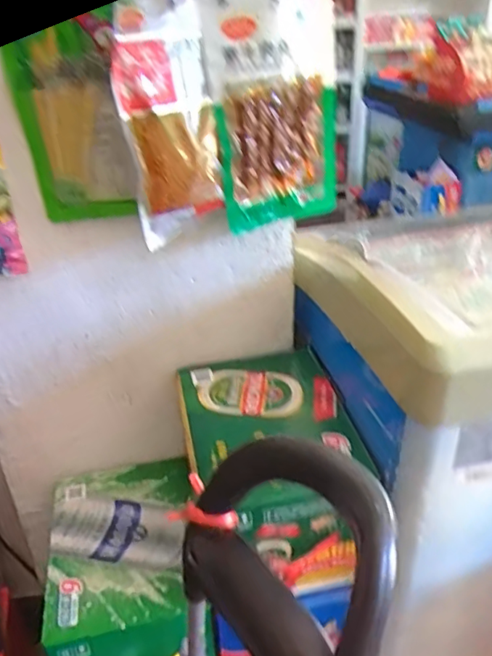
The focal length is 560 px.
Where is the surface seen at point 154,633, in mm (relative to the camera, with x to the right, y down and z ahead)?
(-118, 395, 726)

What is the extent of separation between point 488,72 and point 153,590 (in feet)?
7.661

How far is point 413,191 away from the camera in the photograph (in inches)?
102.03

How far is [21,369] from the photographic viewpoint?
0.829 meters

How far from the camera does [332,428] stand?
0.726 m

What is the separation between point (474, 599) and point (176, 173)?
0.674 m

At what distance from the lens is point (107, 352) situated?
82.4 centimetres

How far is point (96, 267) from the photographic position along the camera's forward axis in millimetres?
711

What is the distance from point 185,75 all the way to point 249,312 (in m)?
0.333

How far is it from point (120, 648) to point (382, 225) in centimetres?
83.7

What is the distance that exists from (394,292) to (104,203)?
400 mm

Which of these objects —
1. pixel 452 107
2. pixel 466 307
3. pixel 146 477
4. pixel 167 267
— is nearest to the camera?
pixel 466 307

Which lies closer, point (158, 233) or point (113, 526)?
point (158, 233)

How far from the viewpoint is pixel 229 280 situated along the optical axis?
803 mm

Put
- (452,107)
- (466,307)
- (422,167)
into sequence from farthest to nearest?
1. (422,167)
2. (452,107)
3. (466,307)

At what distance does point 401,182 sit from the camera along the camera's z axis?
263.0 centimetres

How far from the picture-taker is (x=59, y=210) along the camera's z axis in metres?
0.749

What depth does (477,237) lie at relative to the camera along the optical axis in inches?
44.55

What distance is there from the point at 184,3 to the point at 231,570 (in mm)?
568

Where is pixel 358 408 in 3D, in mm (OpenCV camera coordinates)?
(148, 106, 741)

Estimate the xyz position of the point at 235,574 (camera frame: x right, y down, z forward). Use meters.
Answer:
(-0.008, 0.177, 0.403)

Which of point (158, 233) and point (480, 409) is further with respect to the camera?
point (158, 233)

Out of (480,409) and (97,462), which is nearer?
(480,409)
